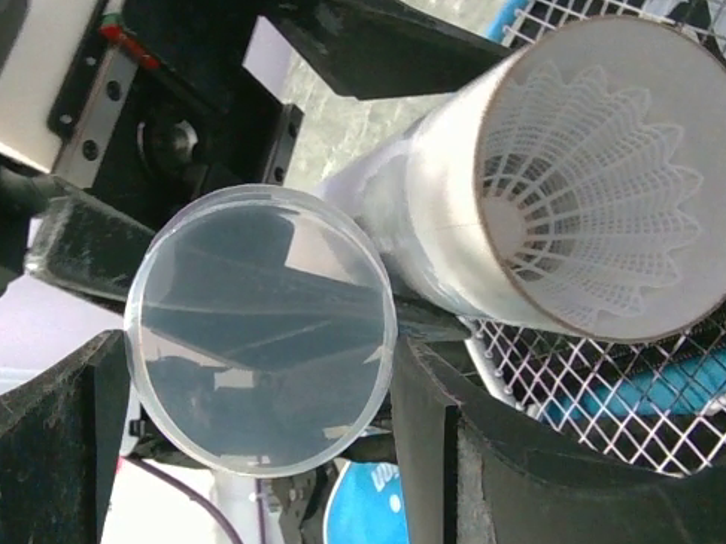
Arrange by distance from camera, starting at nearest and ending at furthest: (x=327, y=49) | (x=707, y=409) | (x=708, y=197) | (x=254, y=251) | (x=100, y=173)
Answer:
(x=708, y=197) < (x=254, y=251) < (x=100, y=173) < (x=707, y=409) < (x=327, y=49)

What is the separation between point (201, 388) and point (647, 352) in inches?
6.17

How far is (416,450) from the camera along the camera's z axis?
0.425 feet

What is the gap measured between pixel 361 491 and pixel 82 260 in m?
0.31

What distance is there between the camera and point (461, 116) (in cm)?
11.6

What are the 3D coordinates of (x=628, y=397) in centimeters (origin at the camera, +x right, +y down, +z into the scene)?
(9.0, 4.3, 23.2)

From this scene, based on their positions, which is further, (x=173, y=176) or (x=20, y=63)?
(x=173, y=176)

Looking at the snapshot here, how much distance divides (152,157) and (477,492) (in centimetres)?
15.7

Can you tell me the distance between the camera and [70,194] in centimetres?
15.7

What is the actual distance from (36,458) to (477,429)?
6.3 centimetres

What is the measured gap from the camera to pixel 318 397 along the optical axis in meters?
0.14

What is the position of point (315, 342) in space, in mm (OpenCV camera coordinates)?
(-11, 16, 144)

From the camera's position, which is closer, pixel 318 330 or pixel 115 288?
pixel 318 330

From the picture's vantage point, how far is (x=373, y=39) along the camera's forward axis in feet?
0.72

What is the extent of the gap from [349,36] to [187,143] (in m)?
0.07

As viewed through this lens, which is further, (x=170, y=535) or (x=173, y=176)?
(x=170, y=535)

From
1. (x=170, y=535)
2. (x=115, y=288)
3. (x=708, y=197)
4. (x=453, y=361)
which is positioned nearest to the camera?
(x=708, y=197)

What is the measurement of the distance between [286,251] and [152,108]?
93mm

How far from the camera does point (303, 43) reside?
0.23 meters

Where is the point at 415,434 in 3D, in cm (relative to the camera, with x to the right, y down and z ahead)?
(1.0, 3.1, 12.7)

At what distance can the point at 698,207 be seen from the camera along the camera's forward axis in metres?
0.12

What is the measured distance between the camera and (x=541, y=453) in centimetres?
7.9

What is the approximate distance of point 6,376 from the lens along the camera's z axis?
476 millimetres
